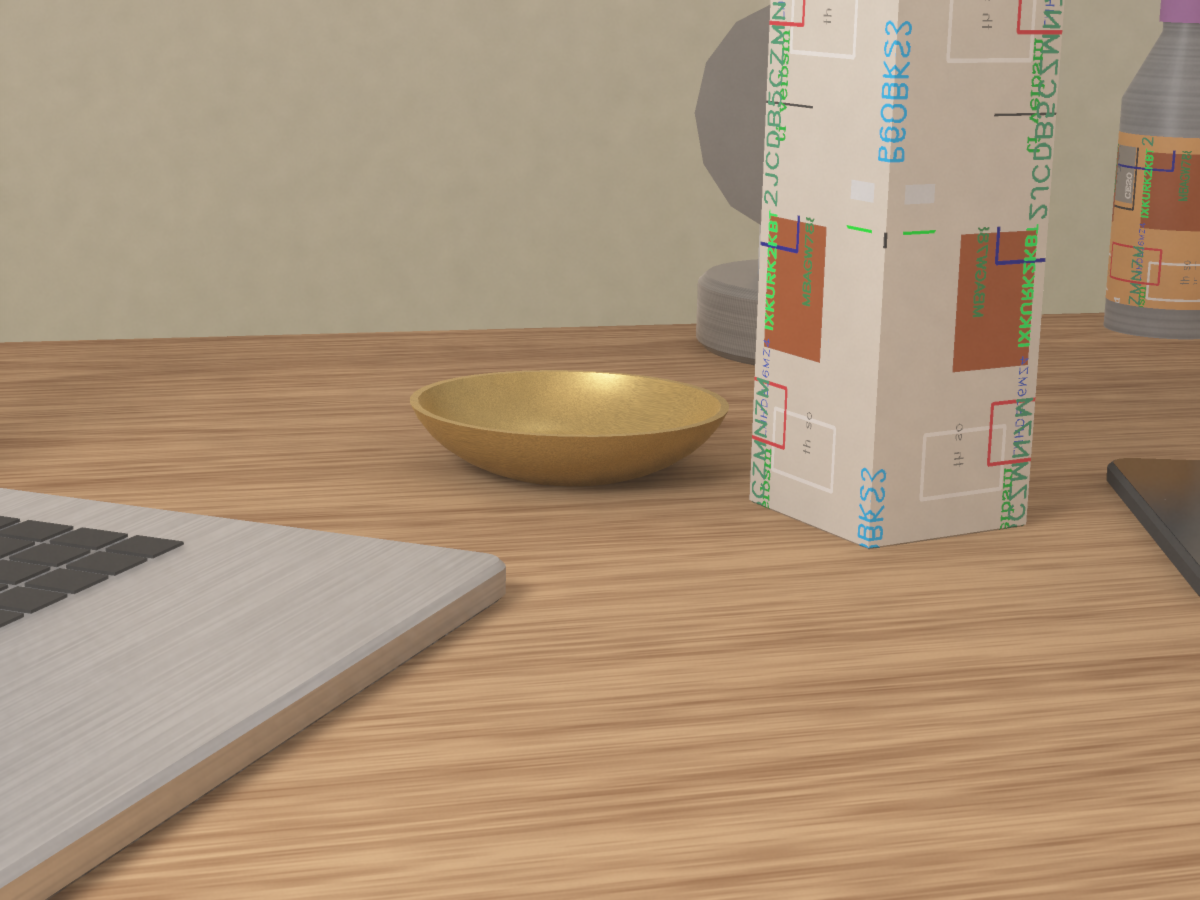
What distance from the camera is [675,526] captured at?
2.267 ft

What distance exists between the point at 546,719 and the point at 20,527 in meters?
0.197

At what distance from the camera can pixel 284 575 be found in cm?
58.5

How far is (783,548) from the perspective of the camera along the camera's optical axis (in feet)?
2.193

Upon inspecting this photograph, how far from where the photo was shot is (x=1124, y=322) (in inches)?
42.32

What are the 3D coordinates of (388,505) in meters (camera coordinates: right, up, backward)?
(-0.071, -0.019, -0.708)

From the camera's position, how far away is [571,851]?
17.28 inches

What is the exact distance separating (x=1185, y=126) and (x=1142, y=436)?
0.859 feet

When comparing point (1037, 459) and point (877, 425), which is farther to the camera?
point (1037, 459)

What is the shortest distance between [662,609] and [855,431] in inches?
4.12

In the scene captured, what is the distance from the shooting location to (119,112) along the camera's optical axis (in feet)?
10.535

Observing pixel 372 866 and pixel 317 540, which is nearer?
pixel 372 866

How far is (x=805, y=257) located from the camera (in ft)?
2.239

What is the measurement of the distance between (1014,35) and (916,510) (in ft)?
0.500

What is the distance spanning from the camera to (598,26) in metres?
3.581

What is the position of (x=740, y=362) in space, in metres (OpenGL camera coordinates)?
(0.065, 0.040, -0.973)

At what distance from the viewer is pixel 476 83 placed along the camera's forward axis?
349.2 cm

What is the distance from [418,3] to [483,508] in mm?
2816

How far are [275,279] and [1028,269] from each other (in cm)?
280.2

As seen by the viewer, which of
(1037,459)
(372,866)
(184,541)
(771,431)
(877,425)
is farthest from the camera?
(1037,459)

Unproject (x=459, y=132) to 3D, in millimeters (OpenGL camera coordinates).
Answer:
(-233, 528, -3496)

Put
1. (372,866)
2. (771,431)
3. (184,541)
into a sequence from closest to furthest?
(372,866) → (184,541) → (771,431)

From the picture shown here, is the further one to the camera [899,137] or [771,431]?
[771,431]
